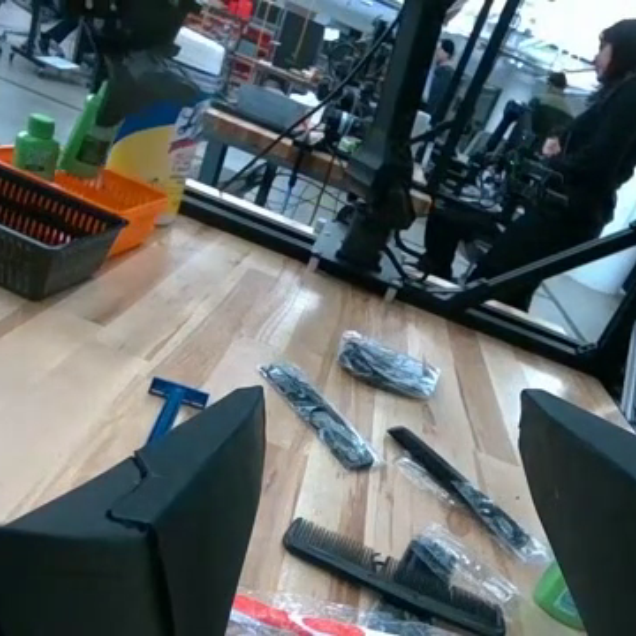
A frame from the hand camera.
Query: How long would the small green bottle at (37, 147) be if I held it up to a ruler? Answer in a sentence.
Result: The estimated length of the small green bottle at (37, 147) is 0.051 meters.
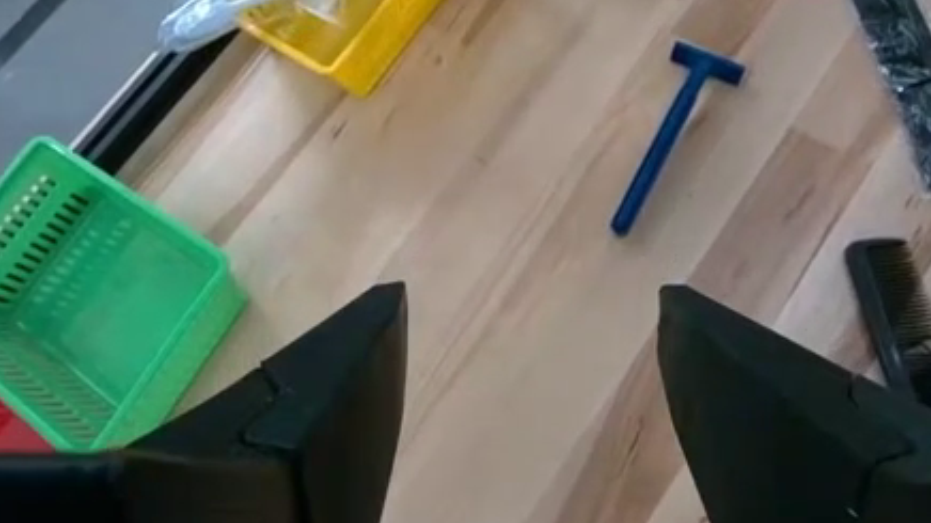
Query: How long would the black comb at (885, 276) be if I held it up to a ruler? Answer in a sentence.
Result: The estimated length of the black comb at (885, 276) is 0.063 meters.
